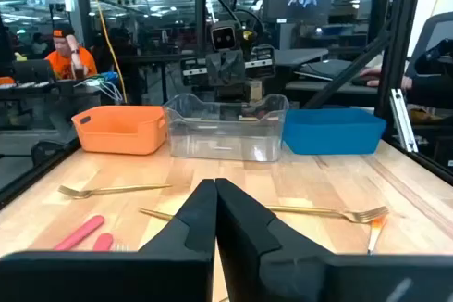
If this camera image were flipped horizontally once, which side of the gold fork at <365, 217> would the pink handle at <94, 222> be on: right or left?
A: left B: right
B
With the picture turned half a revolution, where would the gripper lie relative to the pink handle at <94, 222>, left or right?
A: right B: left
B
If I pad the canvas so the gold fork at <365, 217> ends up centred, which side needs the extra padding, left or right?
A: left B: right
B
